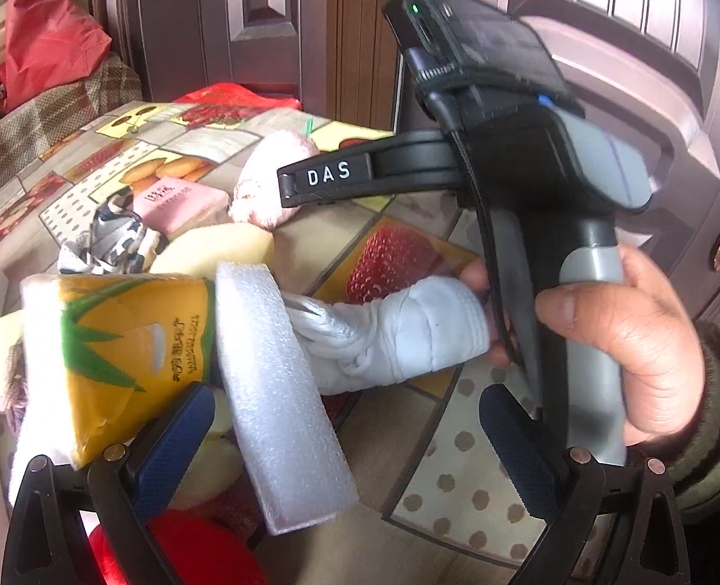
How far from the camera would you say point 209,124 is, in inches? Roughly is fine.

12 inches

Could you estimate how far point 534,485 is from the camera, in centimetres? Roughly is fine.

6 centimetres

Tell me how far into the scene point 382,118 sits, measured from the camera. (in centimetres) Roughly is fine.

43 centimetres

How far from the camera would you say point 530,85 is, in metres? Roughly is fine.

0.08 metres

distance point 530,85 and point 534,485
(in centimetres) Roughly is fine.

13 centimetres

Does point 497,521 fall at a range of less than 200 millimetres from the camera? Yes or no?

Yes

